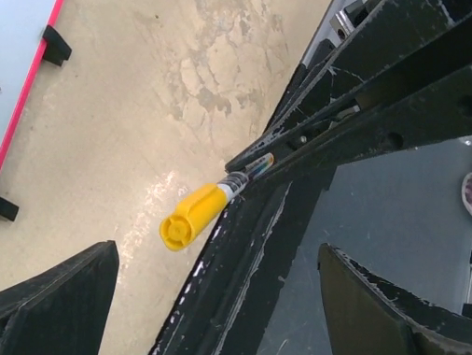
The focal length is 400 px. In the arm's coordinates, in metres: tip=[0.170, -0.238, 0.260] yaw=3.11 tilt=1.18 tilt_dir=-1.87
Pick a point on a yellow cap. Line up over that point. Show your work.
Yellow cap: pixel (202, 205)
Going straight down, the gripper lands at: (65, 274)
Offset right in the image: about -0.009 m (measured parallel to the ground, though from here the point appears right of the landing spot)
Offset up in the image: about 0.016 m
Image right, in the arm's axes = (cos(yaw), sin(yaw)) = (cos(3.11), sin(3.11)) = (-1.000, 0.032)
Image up, in the arm's axes = (-sin(yaw), cos(yaw)) = (-0.032, -1.000)
Move = offset right * image right + offset up * image up = -0.009 * (-1.000, 0.032) + 0.016 * (-0.032, -1.000) = (0.008, -0.016) m
Goal = tip + move = (0.170, -0.238) + (0.008, -0.016) = (0.178, -0.254) m
Distance to move = sqrt(0.008^2 + (-0.016)^2) = 0.018 m
Lined up to begin with (within 0.02 m)? 0.018 < 0.02, so yes
